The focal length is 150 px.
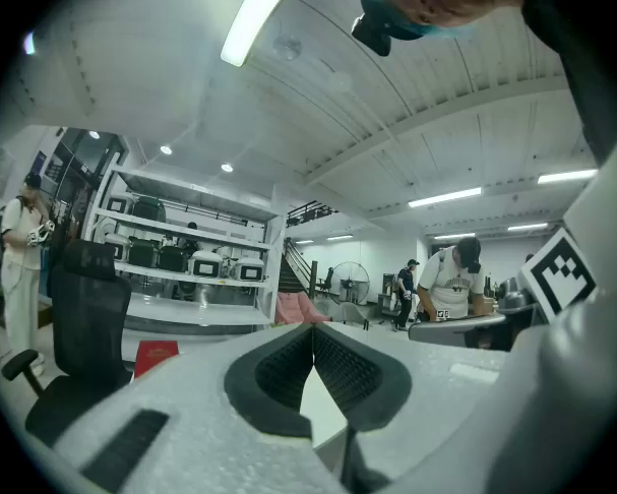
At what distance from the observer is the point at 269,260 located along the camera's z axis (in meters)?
2.073

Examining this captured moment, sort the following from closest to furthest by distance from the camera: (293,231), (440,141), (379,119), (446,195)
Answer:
(379,119)
(440,141)
(446,195)
(293,231)

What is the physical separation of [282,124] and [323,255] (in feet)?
17.417

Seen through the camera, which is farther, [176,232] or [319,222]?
[319,222]

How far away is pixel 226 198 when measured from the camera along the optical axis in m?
1.446

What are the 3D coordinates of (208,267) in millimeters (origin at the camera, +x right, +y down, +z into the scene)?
(-944, 196, 1306)

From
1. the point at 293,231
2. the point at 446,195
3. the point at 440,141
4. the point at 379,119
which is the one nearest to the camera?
the point at 379,119

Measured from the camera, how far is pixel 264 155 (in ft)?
7.347

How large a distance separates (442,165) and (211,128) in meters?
3.433

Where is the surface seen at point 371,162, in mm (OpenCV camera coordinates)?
(980, -1336, 2119)

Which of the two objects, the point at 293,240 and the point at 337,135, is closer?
the point at 337,135

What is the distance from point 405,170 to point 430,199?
64.3 centimetres

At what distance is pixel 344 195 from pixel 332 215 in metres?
1.750

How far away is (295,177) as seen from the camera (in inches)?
102.92

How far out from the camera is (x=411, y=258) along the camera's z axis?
401.8 centimetres

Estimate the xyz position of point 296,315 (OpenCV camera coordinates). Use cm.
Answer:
(-18.5, 102.2, 216.0)

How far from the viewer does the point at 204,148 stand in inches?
68.31

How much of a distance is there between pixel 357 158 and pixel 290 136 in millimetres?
958

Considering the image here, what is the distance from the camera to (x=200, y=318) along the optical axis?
4.172ft

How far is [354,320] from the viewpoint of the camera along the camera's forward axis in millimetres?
2048

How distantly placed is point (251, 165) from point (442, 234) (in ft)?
18.937

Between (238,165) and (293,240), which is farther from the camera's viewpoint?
(293,240)

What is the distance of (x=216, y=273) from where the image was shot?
52.64 inches
